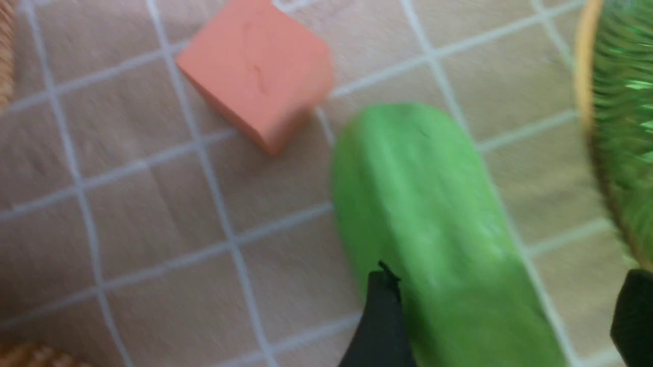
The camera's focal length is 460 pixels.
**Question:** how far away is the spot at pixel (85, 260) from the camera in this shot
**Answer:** 172 mm or so.

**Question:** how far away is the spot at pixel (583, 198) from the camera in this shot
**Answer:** 171 mm or so.

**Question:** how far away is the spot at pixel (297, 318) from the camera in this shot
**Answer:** 164 mm or so.

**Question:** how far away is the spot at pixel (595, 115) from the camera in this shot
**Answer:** 177 mm or so.

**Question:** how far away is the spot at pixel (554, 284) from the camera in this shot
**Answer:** 163 mm or so.

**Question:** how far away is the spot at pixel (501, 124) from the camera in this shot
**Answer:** 180 mm or so.

